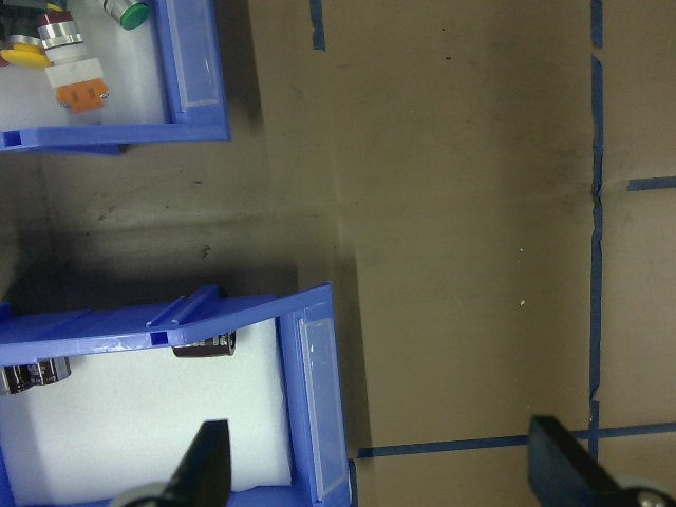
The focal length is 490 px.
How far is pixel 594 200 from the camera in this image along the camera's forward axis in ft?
1.442

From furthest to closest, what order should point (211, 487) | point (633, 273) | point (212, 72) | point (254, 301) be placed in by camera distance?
point (633, 273)
point (254, 301)
point (212, 72)
point (211, 487)

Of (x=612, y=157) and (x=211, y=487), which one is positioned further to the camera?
(x=612, y=157)

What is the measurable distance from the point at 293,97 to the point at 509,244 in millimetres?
233

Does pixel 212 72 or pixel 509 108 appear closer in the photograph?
pixel 212 72

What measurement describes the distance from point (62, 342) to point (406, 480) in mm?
343

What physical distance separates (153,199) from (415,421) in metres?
0.321

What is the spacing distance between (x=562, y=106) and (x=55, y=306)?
48.8 cm

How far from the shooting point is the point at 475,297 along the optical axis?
0.453 metres

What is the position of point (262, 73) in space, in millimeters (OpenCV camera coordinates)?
(-68, -153, 415)

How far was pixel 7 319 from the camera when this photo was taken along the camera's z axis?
43.8cm

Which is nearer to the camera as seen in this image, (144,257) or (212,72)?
(212,72)

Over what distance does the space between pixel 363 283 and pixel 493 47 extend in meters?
0.233

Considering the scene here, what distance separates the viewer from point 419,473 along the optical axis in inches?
18.98

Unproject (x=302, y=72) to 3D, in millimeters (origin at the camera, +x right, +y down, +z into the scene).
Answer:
(-34, -154, 416)

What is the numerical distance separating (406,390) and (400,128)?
0.799 ft

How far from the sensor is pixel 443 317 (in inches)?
17.92

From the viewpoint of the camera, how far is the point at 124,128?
327 mm

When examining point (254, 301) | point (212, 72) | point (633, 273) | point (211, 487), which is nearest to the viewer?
point (211, 487)

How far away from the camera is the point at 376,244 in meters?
0.442

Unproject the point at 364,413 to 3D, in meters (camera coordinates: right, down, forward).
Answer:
(0.022, 0.155, 0.470)

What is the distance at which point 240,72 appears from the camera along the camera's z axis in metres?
0.415

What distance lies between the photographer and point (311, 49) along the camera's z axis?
413 millimetres
